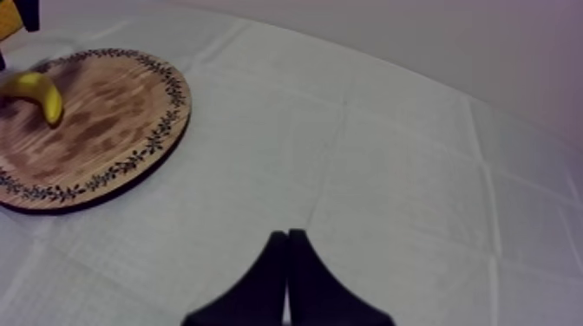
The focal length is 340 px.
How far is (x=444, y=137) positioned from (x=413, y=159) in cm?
9.5

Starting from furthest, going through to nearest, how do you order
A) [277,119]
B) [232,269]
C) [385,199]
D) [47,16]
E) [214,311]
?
[47,16] > [277,119] > [385,199] > [232,269] > [214,311]

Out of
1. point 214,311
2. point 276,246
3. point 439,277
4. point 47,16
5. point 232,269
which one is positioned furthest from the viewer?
point 47,16

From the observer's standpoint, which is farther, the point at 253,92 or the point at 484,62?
the point at 484,62

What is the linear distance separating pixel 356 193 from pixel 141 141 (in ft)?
0.773

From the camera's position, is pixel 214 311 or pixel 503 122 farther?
pixel 503 122

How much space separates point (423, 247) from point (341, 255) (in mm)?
94

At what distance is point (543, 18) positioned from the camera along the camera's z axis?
0.481 m

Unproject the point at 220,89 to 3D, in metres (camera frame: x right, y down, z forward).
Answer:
(-0.107, -0.099, 0.432)

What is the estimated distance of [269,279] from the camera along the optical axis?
8.0cm

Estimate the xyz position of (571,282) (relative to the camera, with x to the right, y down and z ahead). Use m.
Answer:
(0.366, 0.160, 0.329)

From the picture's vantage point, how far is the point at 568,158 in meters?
0.541

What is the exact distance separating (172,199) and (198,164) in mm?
53

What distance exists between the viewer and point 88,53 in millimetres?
421

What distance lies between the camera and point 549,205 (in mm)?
425

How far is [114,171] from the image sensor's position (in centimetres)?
29.3

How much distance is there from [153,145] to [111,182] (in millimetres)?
62

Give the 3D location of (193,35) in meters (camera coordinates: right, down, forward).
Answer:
(-0.182, -0.217, 0.519)

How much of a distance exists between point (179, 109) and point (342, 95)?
0.234 m

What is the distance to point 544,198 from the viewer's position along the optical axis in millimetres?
433

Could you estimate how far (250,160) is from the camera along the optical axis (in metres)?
0.358

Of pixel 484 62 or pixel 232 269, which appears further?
pixel 484 62

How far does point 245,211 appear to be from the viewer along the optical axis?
311 mm
